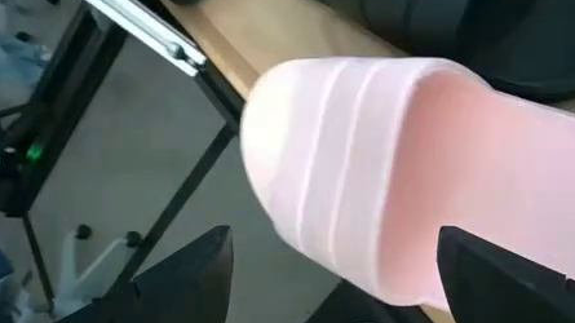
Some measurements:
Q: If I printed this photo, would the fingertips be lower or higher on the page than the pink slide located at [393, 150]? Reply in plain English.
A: In the photo, the fingertips appear lower than the pink slide located at [393, 150].
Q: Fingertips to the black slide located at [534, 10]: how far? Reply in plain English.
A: Looks like 0.130 m.
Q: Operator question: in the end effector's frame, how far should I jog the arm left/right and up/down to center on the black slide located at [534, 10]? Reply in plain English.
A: In the tool frame, pointing the fingers straight at the black slide located at [534, 10] calls for a shift of 0.081 m to the right and 0.057 m up.
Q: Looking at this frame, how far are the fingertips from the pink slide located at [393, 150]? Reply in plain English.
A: Around 0.049 m to the pink slide located at [393, 150].
